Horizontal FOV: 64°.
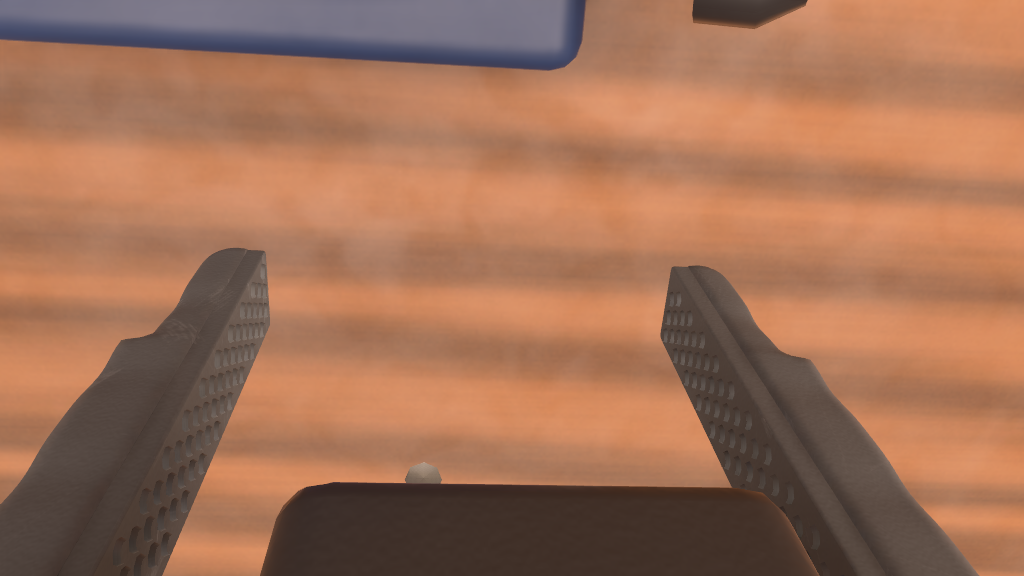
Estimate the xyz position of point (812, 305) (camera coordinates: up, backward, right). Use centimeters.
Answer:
(-0.7, -31.0, 11.4)

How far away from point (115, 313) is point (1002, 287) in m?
0.329

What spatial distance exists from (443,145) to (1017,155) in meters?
0.203

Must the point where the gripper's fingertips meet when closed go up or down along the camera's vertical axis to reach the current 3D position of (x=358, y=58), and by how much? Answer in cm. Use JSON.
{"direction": "up", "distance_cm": 5.9}

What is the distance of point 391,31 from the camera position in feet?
0.651

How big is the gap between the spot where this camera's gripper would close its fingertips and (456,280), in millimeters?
129

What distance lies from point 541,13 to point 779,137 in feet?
0.392

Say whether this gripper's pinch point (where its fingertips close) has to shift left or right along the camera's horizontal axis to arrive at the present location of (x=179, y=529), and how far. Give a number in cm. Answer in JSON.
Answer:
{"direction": "left", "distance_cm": 3.7}

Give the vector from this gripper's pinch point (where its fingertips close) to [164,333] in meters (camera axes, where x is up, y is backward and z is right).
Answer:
(-0.006, 0.042, -0.045)

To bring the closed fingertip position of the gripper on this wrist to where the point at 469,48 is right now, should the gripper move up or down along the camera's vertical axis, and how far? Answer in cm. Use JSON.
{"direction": "up", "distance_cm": 6.0}

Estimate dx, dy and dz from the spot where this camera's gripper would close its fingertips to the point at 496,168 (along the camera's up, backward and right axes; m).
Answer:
(0.042, -0.111, 0.003)

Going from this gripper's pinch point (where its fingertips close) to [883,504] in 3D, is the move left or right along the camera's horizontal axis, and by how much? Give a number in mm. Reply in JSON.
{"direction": "right", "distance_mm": 54}

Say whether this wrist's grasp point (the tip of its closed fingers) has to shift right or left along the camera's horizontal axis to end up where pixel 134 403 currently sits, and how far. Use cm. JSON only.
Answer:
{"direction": "left", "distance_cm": 4.2}

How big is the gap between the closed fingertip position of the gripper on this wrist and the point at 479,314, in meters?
0.135

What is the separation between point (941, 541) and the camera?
3.78 inches

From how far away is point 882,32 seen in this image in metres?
0.269

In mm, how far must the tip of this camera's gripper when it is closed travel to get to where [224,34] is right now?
91

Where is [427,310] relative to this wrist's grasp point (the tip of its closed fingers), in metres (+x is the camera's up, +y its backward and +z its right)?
(-0.007, -0.132, -0.023)

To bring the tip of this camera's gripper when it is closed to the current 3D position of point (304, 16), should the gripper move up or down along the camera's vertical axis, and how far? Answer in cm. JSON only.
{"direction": "up", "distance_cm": 6.6}

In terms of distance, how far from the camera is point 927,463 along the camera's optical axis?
346 millimetres
